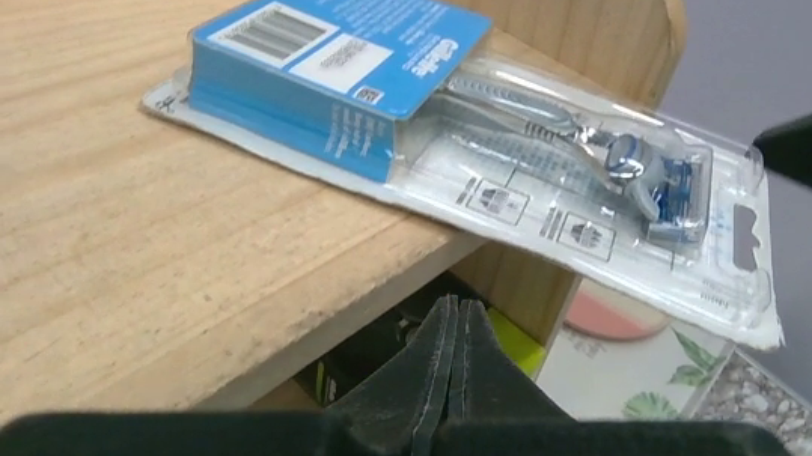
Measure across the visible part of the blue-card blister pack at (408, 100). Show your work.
True span ~ 18.9 cm
Edge pixels: (206, 22), (769, 240)
Span in the image = sqrt((769 - 206)**2 + (240 - 22)**2) = 604 px
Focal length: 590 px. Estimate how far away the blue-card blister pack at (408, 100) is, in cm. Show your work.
Depth = focal length * true span / span in the image = 590 * 18.9 / 604 = 18.5 cm
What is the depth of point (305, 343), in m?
0.135
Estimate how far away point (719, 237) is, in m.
0.186
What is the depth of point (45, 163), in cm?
15.2
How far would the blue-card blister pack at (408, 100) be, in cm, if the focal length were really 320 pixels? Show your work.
Depth = focal length * true span / span in the image = 320 * 18.9 / 604 = 10.0 cm
